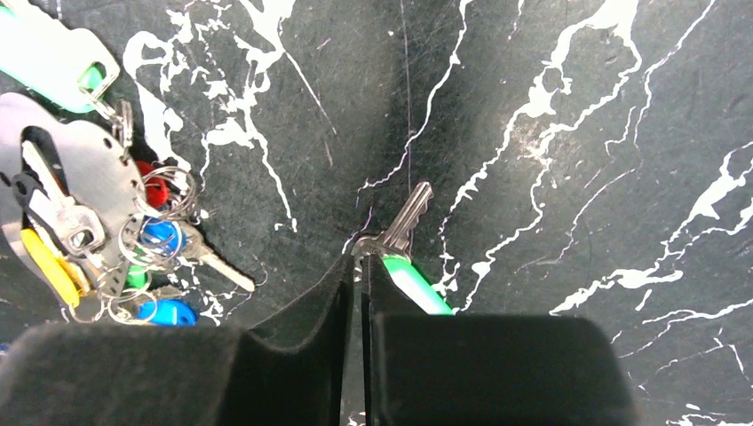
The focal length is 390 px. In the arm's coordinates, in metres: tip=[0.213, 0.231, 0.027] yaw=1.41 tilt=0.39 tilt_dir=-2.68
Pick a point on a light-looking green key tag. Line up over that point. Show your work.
Light-looking green key tag: at (53, 57)
Where the gripper would land: (365, 241)
Offset right in the image ≈ -0.113 m
Offset up in the image ≈ 0.070 m
Image right, in the arm's axes = (cos(yaw), sin(yaw)) = (cos(1.41), sin(1.41)) = (0.160, 0.987)
Image up, in the arm's axes = (-sin(yaw), cos(yaw)) = (-0.987, 0.160)
Move = offset right * image right + offset up * image up = -0.113 * (0.160, 0.987) + 0.070 * (-0.987, 0.160) = (-0.087, -0.100) m
Target = tip + move = (0.213, 0.231) + (-0.087, -0.100) = (0.126, 0.131) m
Length of the move = sqrt((-0.087)^2 + (-0.100)^2) = 0.133 m
Lined up before moving (within 0.02 m)? 0.133 >= 0.02, so no
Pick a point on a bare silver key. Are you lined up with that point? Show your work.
Bare silver key: at (197, 250)
Where the gripper would land: (365, 241)
Offset right in the image ≈ -0.082 m
Offset up in the image ≈ -0.015 m
Image right, in the arm's axes = (cos(yaw), sin(yaw)) = (cos(1.41), sin(1.41)) = (0.160, 0.987)
Image up, in the arm's axes = (-sin(yaw), cos(yaw)) = (-0.987, 0.160)
Move = offset right * image right + offset up * image up = -0.082 * (0.160, 0.987) + (-0.015) * (-0.987, 0.160) = (0.002, -0.083) m
Target = tip + move = (0.213, 0.231) + (0.002, -0.083) = (0.215, 0.148) m
Length of the move = sqrt(0.002^2 + (-0.083)^2) = 0.083 m
Lined up (within 0.02 m)? 0.083 >= 0.02, so no
